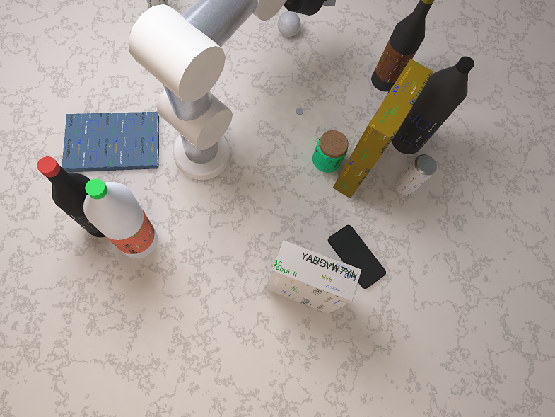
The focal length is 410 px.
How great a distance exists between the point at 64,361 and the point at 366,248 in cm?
70.7

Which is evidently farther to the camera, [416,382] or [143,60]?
[416,382]

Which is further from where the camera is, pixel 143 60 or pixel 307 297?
pixel 307 297

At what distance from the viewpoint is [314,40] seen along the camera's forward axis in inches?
47.18

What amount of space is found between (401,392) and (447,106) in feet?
2.07

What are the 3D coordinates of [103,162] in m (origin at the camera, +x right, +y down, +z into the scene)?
(-0.420, -0.111, 0.983)

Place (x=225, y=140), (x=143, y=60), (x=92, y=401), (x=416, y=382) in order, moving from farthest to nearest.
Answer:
(x=225, y=140)
(x=416, y=382)
(x=92, y=401)
(x=143, y=60)

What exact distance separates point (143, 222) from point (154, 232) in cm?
11.2

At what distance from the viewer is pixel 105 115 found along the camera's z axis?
1026 mm

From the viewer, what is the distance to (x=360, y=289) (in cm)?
95.5

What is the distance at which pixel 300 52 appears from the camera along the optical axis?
3.862 ft

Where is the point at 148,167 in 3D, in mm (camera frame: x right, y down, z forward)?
(-318, -101, 1000)

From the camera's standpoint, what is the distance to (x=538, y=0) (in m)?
1.34

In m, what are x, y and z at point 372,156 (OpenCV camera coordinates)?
(0.193, -0.107, 0.831)

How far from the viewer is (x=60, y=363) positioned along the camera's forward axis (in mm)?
842

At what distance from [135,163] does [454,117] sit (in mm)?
872

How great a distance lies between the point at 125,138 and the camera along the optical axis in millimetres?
1010

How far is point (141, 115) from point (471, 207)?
34.81 inches

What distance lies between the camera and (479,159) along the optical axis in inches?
43.69

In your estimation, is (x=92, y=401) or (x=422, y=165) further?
(x=422, y=165)

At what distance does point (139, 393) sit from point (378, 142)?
2.292 feet

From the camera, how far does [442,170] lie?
1086 mm

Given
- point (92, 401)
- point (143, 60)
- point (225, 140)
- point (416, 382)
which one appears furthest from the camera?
point (225, 140)
